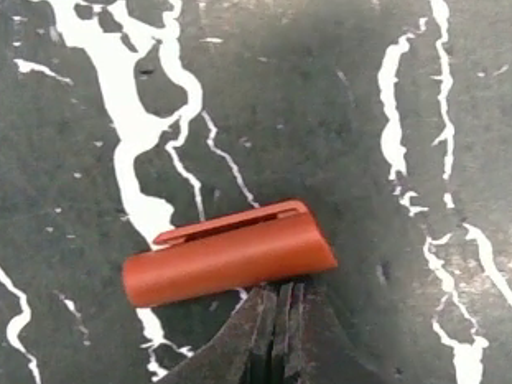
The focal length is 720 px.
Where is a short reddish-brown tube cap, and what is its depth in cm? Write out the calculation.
Location: (262, 244)
Edge pixels: (122, 275), (321, 232)
Apparent span = sqrt((321 - 122)**2 + (275 - 232)**2) = 204 px
Actual span ~ 4.1 cm
Distance from the camera = focal length * actual span / apparent span = 720 * 4.1 / 204 = 14.5 cm
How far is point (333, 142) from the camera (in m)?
0.145
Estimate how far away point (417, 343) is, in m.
0.154
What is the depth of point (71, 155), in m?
0.146
